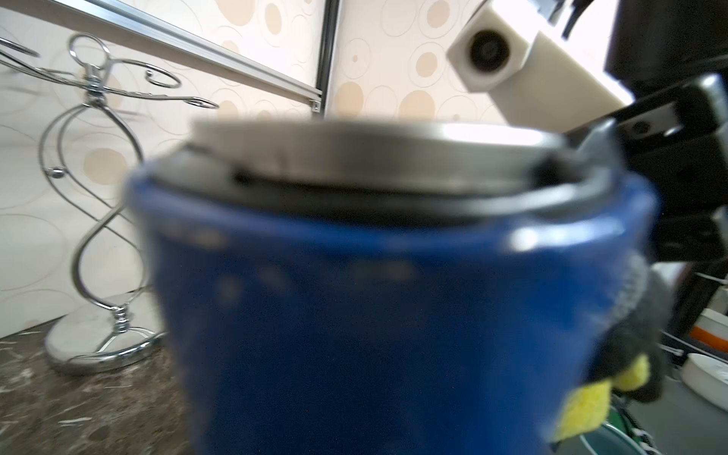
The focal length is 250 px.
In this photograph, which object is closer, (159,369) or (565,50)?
(565,50)

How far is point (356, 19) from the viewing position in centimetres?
75.2

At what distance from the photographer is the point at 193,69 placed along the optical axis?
49.4 centimetres

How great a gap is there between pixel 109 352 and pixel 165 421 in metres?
0.128

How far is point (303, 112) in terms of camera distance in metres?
0.805

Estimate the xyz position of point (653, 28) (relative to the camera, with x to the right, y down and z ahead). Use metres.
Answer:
(0.169, -0.107, 0.146)

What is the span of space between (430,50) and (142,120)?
673 mm

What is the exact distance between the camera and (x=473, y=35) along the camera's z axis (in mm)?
128

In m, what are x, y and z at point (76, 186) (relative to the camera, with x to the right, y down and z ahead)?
(-0.446, -0.060, 0.397)

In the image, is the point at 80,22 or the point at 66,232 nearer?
the point at 80,22

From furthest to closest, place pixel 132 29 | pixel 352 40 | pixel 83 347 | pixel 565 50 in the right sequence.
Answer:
pixel 352 40 > pixel 132 29 > pixel 83 347 > pixel 565 50

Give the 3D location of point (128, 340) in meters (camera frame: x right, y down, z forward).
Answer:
(-0.326, 0.149, 0.355)

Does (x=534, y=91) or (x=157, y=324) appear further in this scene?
(x=157, y=324)

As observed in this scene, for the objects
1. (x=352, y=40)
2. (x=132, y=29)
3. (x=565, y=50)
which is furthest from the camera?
(x=352, y=40)

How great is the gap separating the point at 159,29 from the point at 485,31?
1.693ft

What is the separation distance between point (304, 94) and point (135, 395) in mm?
714

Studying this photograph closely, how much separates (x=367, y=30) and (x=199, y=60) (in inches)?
18.83

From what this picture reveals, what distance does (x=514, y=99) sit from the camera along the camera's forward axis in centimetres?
14.1

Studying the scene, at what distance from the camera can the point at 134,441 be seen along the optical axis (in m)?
0.270

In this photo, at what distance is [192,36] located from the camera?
44.6 cm

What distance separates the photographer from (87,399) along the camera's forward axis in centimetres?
29.7

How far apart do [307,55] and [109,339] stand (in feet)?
2.490

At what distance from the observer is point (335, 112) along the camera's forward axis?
2.754 ft
